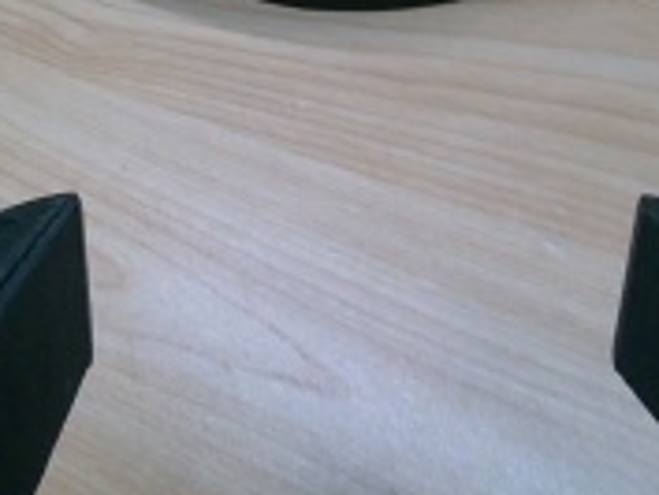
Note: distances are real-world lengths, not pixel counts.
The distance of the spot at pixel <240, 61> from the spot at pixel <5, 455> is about 14.7 centimetres.
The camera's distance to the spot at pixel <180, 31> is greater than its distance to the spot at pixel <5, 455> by 13.9 centimetres.
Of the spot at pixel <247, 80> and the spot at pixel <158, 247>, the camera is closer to the spot at pixel <158, 247>.
